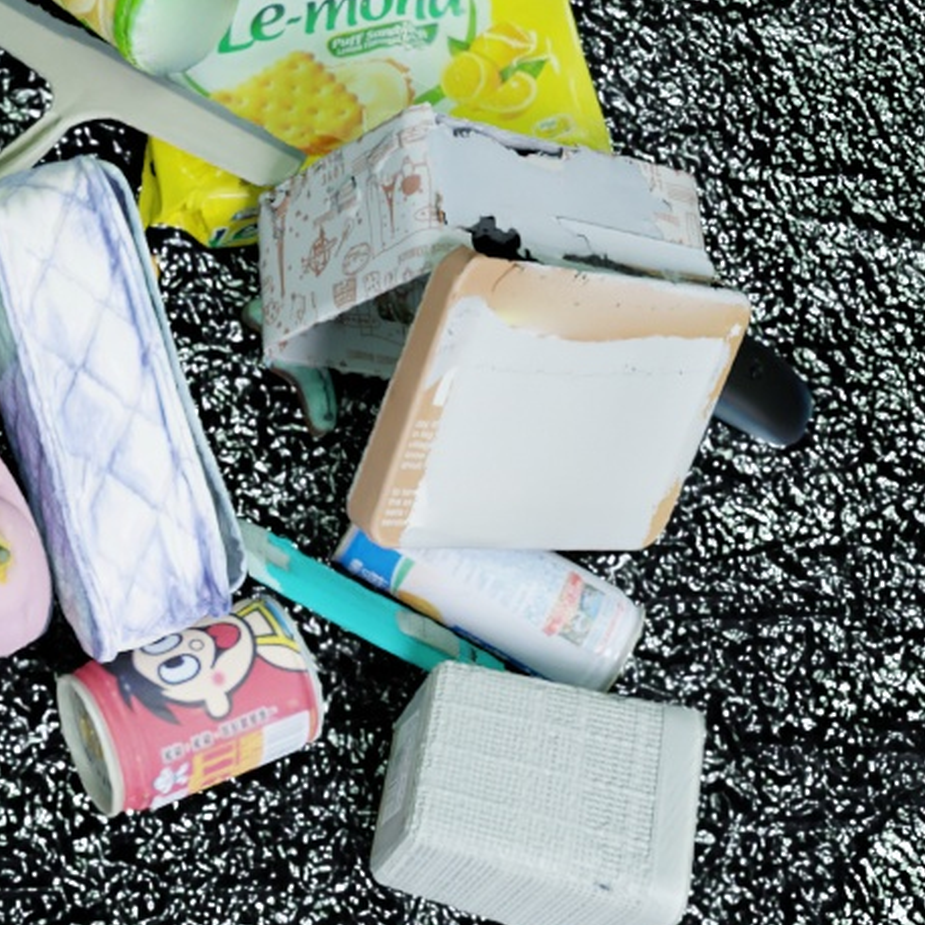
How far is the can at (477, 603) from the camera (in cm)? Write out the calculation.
Edges: (353, 528), (621, 674)
True size ≈ 13.7 cm
Size in pixels = √((621 − 353)² + (674 − 528)²) = 305 px
Focal length ≈ 1860 px
Distance from the camera = focal length × true size / size in pixels = 1860 × 13.7 / 305 = 83.5 cm
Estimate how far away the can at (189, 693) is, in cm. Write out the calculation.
Edges: (73, 756), (314, 659)
True size ≈ 10.7 cm
Size in pixels = √((314 − 73)² + (756 − 659)²) = 260 px
Distance from the camera = focal length × true size / size in pixels = 1860 × 10.7 / 260 = 76.5 cm
